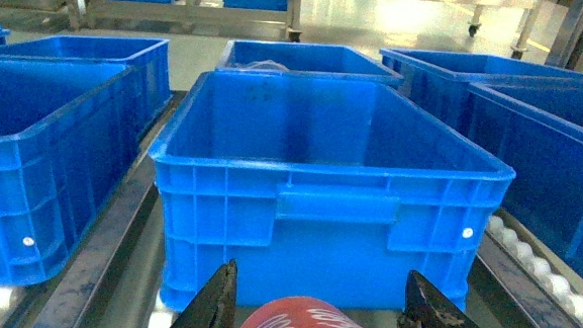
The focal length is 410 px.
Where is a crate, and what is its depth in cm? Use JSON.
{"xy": [329, 148], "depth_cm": 76.5}
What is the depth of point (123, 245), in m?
0.477
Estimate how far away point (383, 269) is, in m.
0.400
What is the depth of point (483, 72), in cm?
117.0
